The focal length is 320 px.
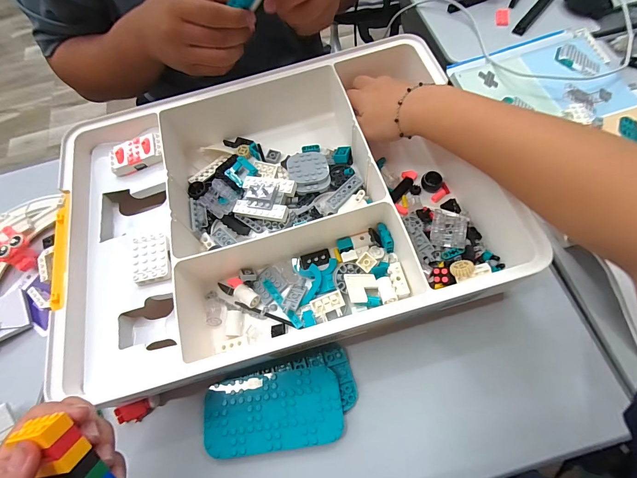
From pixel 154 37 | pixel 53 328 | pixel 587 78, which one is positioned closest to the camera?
pixel 53 328

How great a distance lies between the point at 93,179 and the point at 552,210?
0.449 m

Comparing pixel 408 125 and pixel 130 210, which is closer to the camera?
pixel 408 125

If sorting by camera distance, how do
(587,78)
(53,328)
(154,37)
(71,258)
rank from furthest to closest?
(587,78) → (154,37) → (71,258) → (53,328)

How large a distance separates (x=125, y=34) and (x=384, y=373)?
1.599 feet

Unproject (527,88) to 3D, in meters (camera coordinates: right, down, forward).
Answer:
(0.277, -0.199, 0.425)

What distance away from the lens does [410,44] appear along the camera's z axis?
1.230 ft

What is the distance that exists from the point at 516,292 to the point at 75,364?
416 mm

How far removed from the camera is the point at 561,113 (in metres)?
0.400

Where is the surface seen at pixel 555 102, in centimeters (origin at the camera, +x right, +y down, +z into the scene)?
(30.3, -17.4, 41.0)

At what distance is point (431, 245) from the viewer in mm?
332

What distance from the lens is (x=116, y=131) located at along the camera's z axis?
39.1cm

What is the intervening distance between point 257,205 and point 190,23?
0.640 feet

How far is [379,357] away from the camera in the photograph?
1.028 ft

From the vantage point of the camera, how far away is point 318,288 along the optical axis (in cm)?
32.9

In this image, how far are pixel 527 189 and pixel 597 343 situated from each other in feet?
0.602

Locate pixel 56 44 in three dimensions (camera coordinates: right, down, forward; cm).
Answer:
(-38.7, -28.7, 47.5)

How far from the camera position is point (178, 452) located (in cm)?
30.2

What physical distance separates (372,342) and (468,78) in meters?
0.378

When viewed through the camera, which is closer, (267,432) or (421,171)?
(267,432)

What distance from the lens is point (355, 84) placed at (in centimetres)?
38.5

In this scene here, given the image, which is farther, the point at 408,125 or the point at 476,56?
the point at 476,56

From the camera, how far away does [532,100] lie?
417 millimetres
